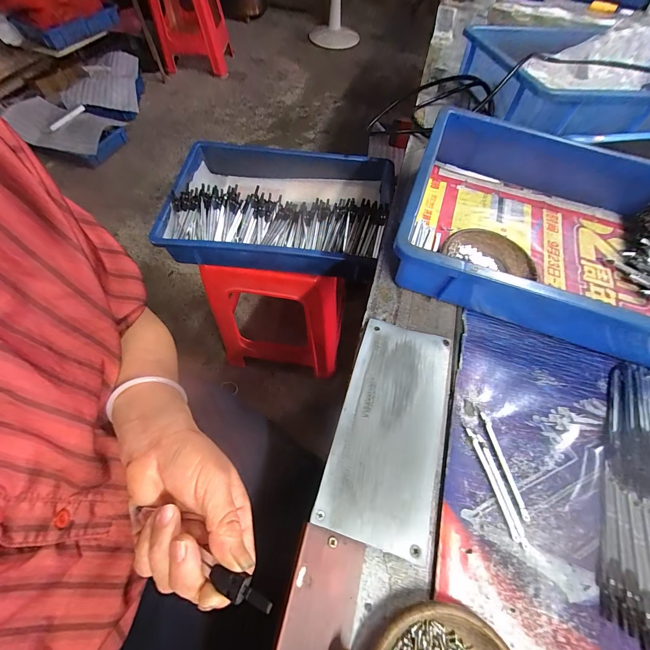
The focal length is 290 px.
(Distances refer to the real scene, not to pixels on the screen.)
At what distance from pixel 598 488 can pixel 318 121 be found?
1.781 meters

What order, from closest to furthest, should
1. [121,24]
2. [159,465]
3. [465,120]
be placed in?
[159,465] < [465,120] < [121,24]

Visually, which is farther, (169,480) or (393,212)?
(393,212)

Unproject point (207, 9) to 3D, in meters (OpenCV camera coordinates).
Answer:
(-0.556, -1.499, 1.357)

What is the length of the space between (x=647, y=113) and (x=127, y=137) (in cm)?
179.1

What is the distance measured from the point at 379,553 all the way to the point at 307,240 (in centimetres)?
46.1

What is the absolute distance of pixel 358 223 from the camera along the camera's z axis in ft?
1.673

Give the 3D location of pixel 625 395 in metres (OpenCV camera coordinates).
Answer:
(0.309, 0.072, 0.294)

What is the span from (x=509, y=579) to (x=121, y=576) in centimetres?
32.1

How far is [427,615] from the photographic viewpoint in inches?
8.20

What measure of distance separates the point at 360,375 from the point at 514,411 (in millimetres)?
160

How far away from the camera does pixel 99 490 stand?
268 millimetres

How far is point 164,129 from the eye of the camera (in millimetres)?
1369

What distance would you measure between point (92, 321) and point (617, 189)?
2.129ft

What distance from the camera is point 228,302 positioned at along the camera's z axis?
63.5 centimetres

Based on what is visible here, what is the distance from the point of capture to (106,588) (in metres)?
0.248

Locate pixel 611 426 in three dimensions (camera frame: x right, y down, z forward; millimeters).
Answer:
(286, 100, 286)

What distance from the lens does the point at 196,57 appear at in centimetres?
153.2

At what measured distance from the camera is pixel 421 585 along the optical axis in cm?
22.9

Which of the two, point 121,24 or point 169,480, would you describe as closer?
point 169,480

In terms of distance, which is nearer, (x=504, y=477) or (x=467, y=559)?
(x=467, y=559)

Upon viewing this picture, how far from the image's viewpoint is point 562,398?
300mm

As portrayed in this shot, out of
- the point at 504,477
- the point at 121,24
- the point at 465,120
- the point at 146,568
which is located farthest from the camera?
the point at 121,24
